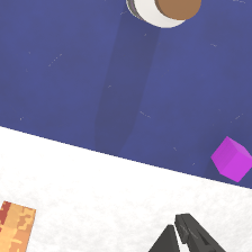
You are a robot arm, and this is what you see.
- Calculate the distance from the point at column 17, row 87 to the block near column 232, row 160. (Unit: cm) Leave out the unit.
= 31.3
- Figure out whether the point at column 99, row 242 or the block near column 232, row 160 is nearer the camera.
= block near column 232, row 160
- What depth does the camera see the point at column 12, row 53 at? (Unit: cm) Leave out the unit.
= 29.1
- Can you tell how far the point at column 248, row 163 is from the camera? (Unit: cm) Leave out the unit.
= 34.5
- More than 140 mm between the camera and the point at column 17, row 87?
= Yes.
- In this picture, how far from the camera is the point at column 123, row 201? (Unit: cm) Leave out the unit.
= 145.5
